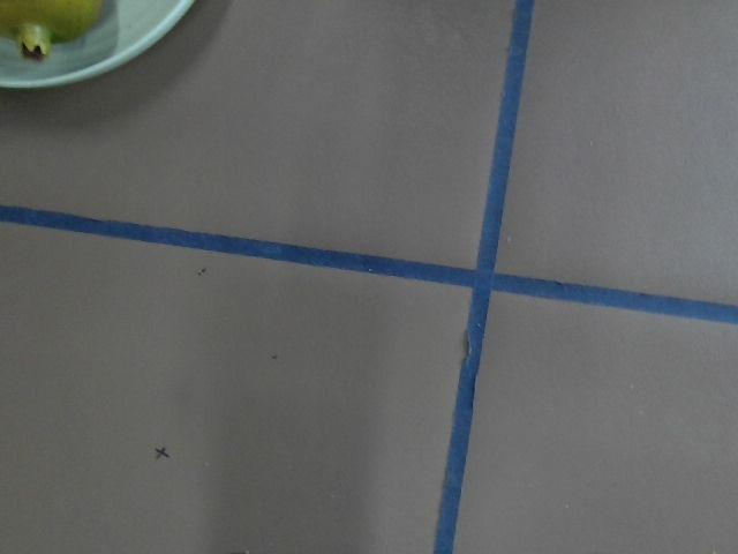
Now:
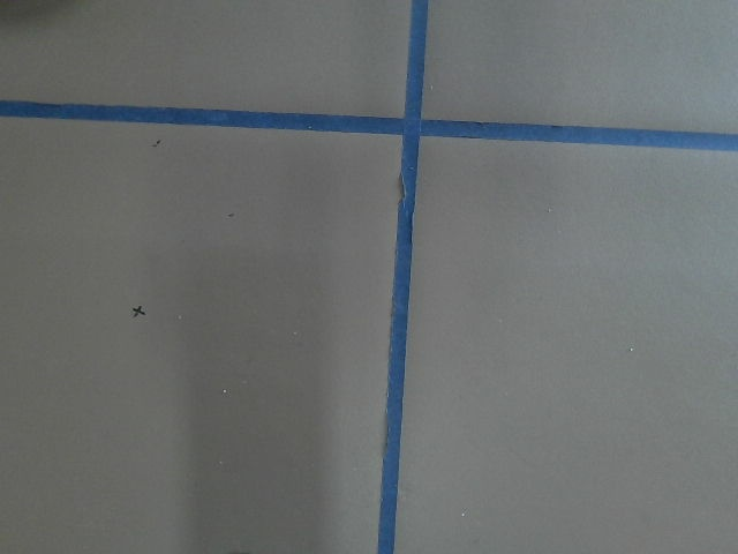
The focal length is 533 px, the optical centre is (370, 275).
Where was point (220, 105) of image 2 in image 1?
[275, 237]
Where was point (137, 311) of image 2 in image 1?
[160, 452]
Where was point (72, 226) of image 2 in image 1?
[100, 352]
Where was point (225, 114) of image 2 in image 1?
[279, 247]
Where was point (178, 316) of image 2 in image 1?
[205, 464]
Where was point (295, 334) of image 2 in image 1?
[333, 497]
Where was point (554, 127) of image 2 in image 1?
[642, 295]
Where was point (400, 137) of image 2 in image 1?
[470, 290]
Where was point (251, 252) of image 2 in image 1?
[293, 400]
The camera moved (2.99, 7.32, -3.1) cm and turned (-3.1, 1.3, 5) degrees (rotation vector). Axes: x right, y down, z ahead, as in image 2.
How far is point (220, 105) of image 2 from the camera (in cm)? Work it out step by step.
In image 1: (275, 237)
Lens distortion: small
Corrected for the turn = (275, 237) rotated by (3.1, -1.3, -5) degrees = (258, 217)
Disparity in y = 217 - 105 = 112 px
Pixels from centre = 217 - 275 = -58 px
Depth = (focal length * move down - pixels from centre * move ahead) / disparity = (533 * 7.32 - (-58) * (-3.1)) / 112 = (3901.56 - 179.8) / 112 = 3721.76 / 112 = 33.2 cm
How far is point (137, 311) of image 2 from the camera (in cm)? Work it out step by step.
In image 1: (160, 452)
Lens distortion: small
Corrected for the turn = (160, 452) rotated by (3.1, -1.3, -5) degrees = (165, 440)
Disparity in y = 440 - 311 = 129 px
Pixels from centre = 440 - 275 = 165 px
Depth = (focal length * move down - pixels from centre * move ahead) / disparity = (533 * 7.32 - 165 * (-3.1)) / 129 = (3901.56 - (-511.5)) / 129 = 4413.06 / 129 = 34.2 cm
